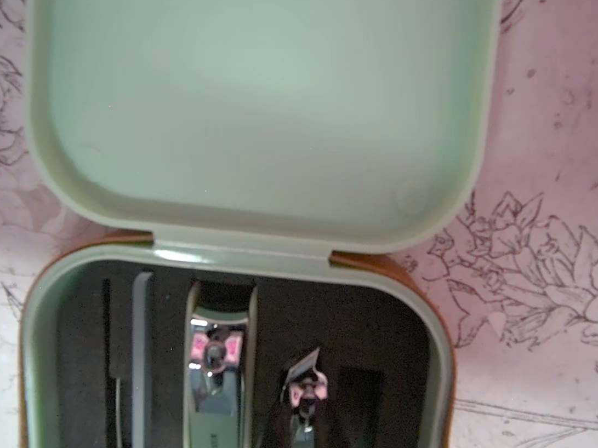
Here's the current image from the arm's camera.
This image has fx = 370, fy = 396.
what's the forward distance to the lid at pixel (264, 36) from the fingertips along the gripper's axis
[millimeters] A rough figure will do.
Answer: approx. 40 millimeters
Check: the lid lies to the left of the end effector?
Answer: yes
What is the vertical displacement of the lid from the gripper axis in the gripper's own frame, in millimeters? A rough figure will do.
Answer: up by 83 millimeters
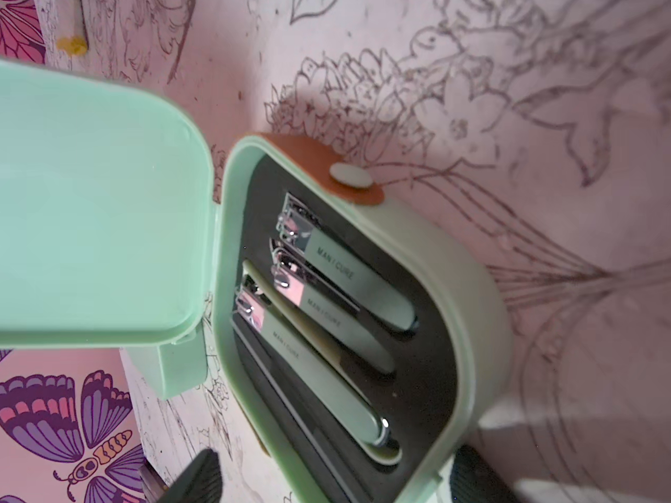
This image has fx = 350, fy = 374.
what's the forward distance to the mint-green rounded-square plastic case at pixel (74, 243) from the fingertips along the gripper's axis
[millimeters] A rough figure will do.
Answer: approx. 54 millimeters
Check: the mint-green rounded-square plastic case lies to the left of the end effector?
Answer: yes
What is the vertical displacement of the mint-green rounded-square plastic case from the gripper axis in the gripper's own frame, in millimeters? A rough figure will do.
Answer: up by 38 millimeters
